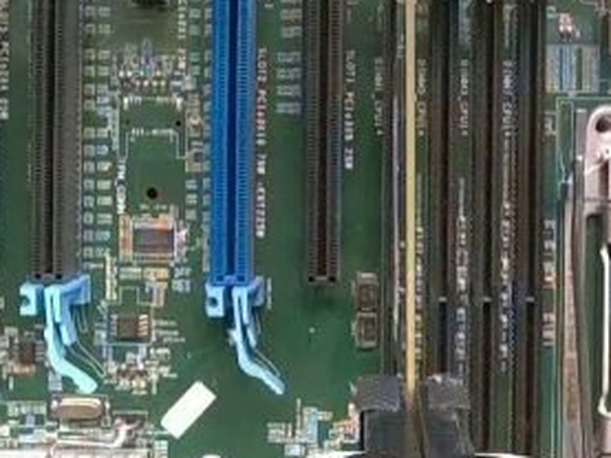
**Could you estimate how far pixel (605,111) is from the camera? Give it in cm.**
20 centimeters

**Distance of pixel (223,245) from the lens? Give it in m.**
0.20 meters

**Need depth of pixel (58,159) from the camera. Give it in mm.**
200 millimeters

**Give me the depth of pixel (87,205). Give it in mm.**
209 millimeters

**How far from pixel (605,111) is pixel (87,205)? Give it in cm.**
12 centimeters

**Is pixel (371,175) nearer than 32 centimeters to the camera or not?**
Yes

